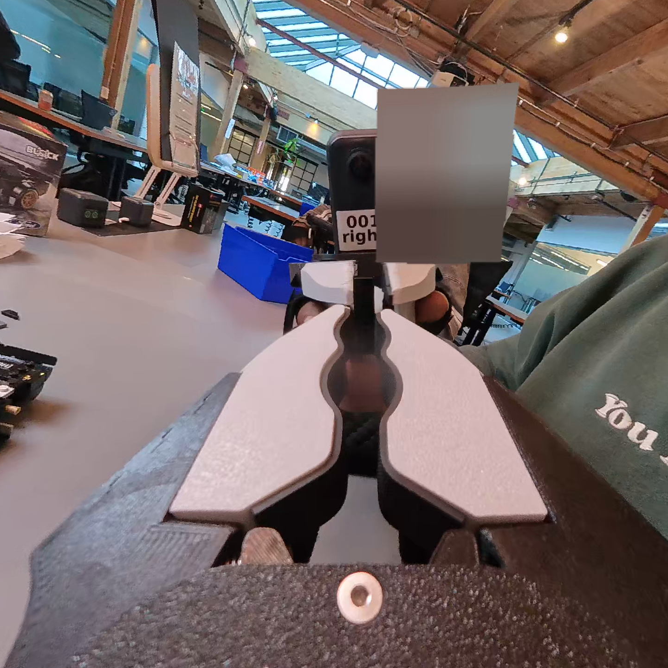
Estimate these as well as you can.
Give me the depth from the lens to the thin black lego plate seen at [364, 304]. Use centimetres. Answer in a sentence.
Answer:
The thin black lego plate seen at [364, 304] has a depth from the camera of 14.3 centimetres.
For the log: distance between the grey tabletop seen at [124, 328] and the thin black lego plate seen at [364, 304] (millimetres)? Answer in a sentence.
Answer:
The distance from the grey tabletop seen at [124, 328] to the thin black lego plate seen at [364, 304] is 378 millimetres.
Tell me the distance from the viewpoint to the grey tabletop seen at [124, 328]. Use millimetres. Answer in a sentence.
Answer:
The grey tabletop seen at [124, 328] is at a depth of 436 millimetres.
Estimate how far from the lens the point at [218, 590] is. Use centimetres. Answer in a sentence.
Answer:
The point at [218, 590] has a depth from the camera of 5.0 centimetres.
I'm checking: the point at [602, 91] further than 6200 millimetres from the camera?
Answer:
no
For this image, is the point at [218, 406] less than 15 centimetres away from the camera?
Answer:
yes
